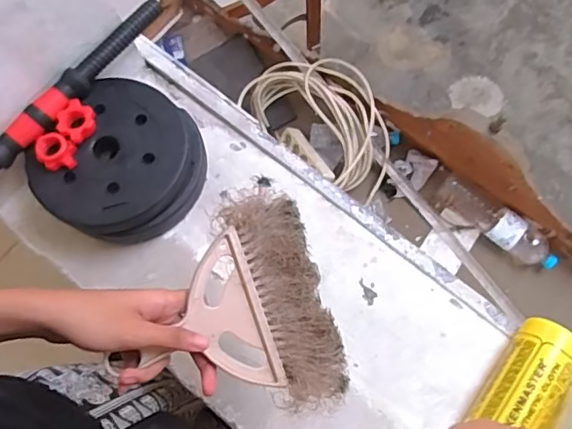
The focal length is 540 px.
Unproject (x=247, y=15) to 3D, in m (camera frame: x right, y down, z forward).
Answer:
(-0.116, -0.598, 1.591)

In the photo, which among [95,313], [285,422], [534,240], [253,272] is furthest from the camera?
[534,240]

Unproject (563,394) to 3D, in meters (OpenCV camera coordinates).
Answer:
(0.277, 0.179, 0.533)

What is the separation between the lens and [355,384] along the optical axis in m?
0.592

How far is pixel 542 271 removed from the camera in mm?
1257

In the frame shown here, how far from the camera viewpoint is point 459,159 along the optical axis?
120.0cm

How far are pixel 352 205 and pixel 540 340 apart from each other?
0.820 ft

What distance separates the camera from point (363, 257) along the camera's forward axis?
633mm

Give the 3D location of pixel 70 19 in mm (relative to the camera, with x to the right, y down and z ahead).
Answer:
(-227, -206, 564)

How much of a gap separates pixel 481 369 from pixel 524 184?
2.055 ft

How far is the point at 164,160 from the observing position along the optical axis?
1.984 ft

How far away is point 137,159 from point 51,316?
0.274m

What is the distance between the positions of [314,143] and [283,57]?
0.241m

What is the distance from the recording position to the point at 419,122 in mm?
1195

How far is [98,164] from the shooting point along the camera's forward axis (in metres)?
0.602

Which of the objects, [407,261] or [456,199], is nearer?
[407,261]

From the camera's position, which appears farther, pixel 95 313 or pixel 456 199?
pixel 456 199

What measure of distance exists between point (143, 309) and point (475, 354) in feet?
1.277

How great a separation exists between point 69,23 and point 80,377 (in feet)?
1.215

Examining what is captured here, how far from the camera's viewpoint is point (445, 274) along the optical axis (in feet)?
2.043

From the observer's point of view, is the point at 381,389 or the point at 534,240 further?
the point at 534,240

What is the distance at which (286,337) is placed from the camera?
423mm

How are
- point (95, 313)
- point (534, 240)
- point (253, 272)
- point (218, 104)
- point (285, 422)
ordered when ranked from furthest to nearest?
point (534, 240) > point (218, 104) > point (285, 422) > point (253, 272) > point (95, 313)
